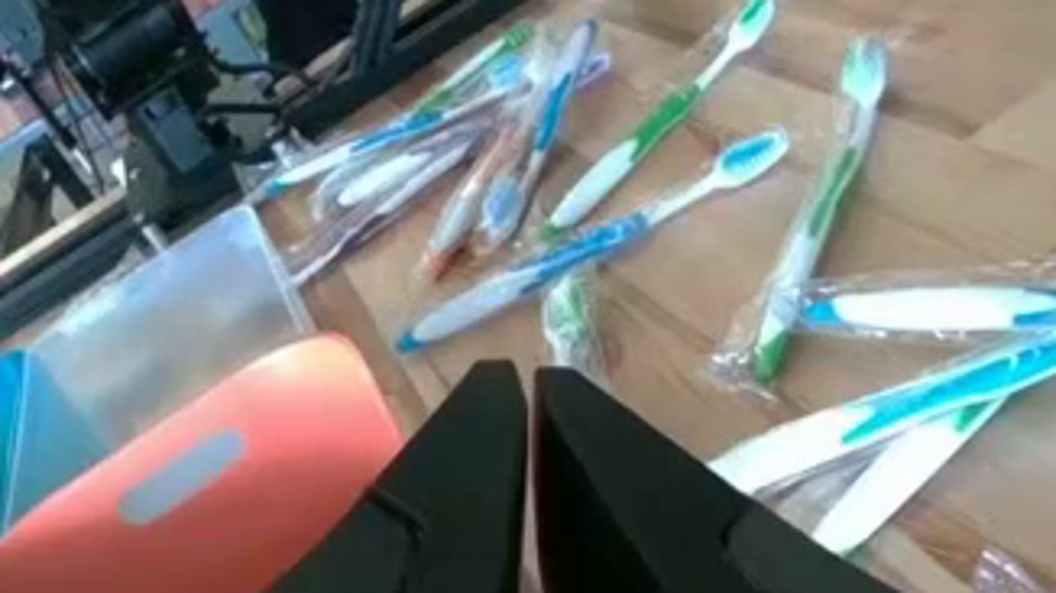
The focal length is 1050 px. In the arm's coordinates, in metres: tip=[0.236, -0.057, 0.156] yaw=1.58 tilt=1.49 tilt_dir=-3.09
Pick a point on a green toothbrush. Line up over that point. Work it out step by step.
Green toothbrush: at (863, 82)
Where the gripper would land: below the image
Gap right in the image ≈ 0.119 m
Gap up in the image ≈ 0.336 m
Image right, in the arm's axes = (cos(yaw), sin(yaw)) = (cos(1.58), sin(1.58)) = (-0.009, 1.000)
Image up, in the arm's axes = (-sin(yaw), cos(yaw)) = (-1.000, -0.009)
Move = gap right · image right + gap up · image up = 0.119 · (-0.009, 1.000) + 0.336 · (-1.000, -0.009) = (-0.337, 0.116) m
New position = tip + move = (0.236, -0.057) + (-0.337, 0.116) = (-0.101, 0.059) m
Length of the move = √((-0.337)² + 0.116²) = 0.356 m
Lined up to begin with (within 0.02 m)? 0.356 ≥ 0.02, so no
